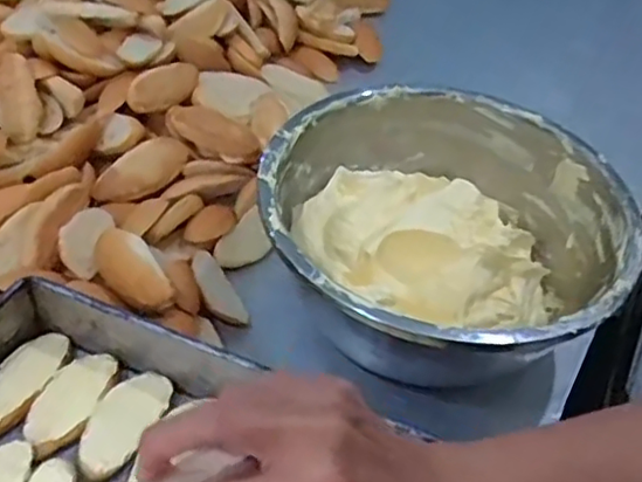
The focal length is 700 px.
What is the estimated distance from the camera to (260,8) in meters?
0.865

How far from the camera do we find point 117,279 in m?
0.529

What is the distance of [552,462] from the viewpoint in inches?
13.34

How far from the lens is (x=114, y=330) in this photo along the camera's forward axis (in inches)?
20.15

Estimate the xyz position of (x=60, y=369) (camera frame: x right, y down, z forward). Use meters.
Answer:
(-0.193, 0.095, 0.516)

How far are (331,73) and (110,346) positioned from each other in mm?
477

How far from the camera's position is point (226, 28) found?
31.14 inches

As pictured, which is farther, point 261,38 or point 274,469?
point 261,38

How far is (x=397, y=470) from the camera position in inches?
12.14

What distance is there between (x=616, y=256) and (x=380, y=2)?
22.35 inches

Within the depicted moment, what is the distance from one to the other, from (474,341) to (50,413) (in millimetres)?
295

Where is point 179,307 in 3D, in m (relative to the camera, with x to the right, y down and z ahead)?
(-0.110, 0.051, 0.545)

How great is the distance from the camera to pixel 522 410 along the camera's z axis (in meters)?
0.559

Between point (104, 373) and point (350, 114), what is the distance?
1.012 feet

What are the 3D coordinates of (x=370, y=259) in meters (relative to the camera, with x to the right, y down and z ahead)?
(0.039, 0.014, 0.559)

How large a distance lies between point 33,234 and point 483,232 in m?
0.355

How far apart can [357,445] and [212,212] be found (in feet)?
1.250

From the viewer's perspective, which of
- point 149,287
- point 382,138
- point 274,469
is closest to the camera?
point 274,469

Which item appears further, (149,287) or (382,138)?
(382,138)

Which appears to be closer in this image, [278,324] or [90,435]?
[90,435]

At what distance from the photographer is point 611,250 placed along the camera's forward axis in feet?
1.774

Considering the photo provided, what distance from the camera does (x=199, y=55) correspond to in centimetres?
75.5

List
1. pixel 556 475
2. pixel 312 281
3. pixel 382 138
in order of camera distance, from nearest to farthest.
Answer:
pixel 556 475, pixel 312 281, pixel 382 138
